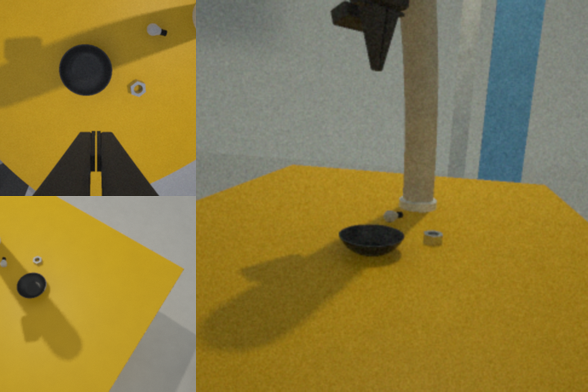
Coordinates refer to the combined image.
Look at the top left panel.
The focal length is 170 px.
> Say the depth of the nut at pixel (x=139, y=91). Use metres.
0.375
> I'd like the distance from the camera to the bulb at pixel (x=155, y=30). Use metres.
0.304
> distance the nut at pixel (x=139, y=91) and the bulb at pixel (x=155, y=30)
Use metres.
0.139
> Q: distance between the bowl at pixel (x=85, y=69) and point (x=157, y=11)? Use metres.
0.197
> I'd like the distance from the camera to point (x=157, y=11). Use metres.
0.310
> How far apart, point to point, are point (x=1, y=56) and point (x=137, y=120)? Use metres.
0.367
